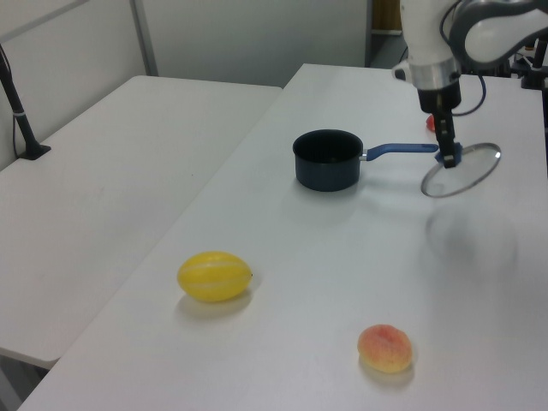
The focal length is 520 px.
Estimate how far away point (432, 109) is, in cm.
97.0
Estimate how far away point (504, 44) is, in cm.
77.9
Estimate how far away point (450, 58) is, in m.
0.906
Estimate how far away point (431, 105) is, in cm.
96.6
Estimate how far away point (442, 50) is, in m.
0.897
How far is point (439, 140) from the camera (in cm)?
97.2
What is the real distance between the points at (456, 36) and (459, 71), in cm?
14.2
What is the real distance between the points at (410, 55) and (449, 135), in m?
0.164
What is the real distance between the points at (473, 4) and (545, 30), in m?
0.110
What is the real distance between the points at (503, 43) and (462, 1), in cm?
11.8
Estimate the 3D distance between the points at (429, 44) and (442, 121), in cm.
15.5
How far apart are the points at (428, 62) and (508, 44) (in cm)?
15.3
